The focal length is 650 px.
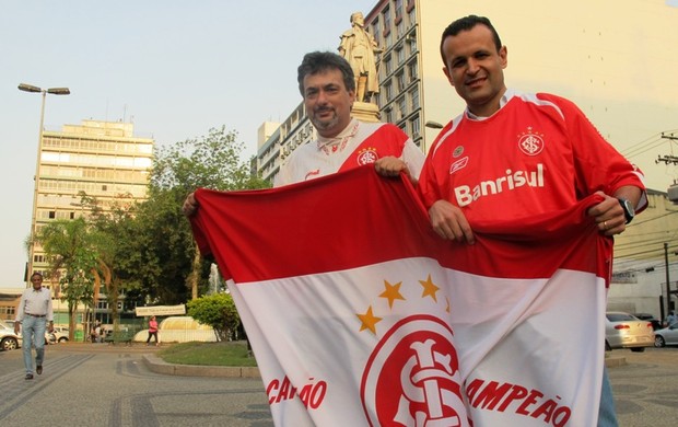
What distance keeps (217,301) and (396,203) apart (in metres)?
16.9

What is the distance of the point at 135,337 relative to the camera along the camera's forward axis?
38.8 meters

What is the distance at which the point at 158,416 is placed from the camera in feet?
20.6

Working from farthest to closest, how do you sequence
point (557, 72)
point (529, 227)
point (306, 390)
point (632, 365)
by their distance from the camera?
1. point (557, 72)
2. point (632, 365)
3. point (306, 390)
4. point (529, 227)

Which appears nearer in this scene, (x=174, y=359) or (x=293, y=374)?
(x=293, y=374)

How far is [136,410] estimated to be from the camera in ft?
22.2

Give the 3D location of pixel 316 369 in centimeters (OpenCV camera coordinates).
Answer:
(-10, 71, 294)

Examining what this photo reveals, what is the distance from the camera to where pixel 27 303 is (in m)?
11.9

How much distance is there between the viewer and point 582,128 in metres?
2.50

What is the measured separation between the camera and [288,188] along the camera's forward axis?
3.34 meters

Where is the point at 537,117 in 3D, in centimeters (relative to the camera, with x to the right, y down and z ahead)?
(79, -38, 256)

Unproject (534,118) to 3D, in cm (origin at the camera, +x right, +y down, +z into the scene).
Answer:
(78, -38, 256)

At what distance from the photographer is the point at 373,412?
2713 millimetres

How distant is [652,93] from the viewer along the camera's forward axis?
185ft

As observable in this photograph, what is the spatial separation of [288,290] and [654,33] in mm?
63097

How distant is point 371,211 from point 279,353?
79cm

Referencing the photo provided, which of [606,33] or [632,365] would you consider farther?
[606,33]

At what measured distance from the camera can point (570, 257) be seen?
240cm

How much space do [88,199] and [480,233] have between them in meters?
54.4

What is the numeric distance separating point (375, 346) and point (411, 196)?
2.21 ft

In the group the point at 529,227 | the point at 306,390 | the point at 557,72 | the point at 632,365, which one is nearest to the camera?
the point at 529,227

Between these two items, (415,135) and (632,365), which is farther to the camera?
(415,135)

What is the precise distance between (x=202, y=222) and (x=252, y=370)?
323 inches
